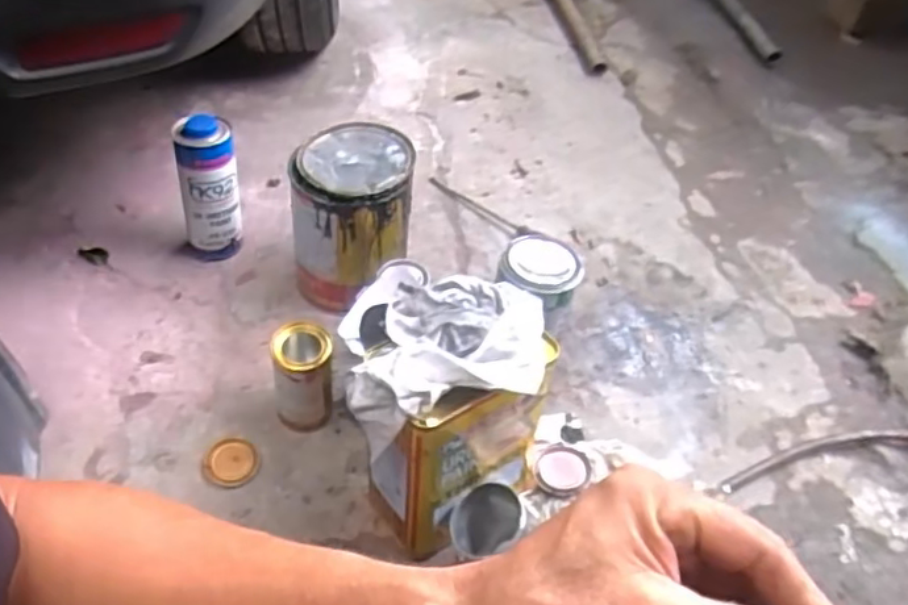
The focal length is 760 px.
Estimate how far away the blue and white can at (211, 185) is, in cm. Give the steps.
Endpoints: (198, 112), (220, 257)
Physical size ≈ 21.7 cm
Size in the image = sqrt((220 - 198)^2 + (257 - 112)^2) = 147 px
Depth = focal length * physical size / size in the image = 760 * 21.7 / 147 = 112.2 cm
